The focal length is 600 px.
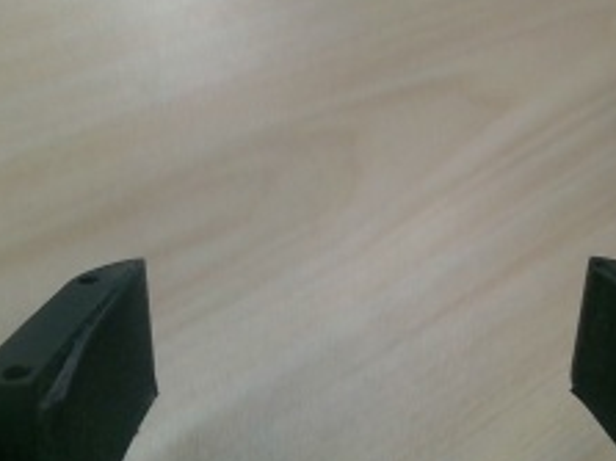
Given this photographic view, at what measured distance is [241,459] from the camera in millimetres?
134

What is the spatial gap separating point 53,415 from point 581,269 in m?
0.15

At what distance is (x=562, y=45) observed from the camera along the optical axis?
0.22 metres

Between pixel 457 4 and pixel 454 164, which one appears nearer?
pixel 454 164

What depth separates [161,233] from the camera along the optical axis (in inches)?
6.48

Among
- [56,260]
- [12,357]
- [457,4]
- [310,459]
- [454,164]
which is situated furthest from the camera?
[457,4]

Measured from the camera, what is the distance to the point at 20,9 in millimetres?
209

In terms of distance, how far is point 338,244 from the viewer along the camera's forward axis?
0.17m

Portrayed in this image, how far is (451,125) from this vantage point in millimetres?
194

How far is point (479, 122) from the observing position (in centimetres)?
19.6

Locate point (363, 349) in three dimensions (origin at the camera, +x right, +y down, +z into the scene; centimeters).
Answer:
(1.4, 3.0, 15.1)

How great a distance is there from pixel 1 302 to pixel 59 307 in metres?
0.08

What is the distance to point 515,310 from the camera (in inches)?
6.30

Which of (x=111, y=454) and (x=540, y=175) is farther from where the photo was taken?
(x=540, y=175)

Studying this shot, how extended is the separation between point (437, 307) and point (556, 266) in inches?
1.51

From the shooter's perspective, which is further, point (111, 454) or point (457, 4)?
point (457, 4)

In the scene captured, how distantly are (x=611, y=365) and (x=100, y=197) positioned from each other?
13.5 centimetres

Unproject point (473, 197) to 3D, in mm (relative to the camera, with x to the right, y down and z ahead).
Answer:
(49, -10, 179)

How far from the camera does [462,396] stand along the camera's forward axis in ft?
0.48

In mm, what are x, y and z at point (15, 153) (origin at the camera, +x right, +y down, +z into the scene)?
(-86, -23, 176)

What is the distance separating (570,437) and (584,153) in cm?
9.3

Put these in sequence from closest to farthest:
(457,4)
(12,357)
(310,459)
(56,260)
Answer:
(12,357), (310,459), (56,260), (457,4)

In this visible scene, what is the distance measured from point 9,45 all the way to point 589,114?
7.64 inches
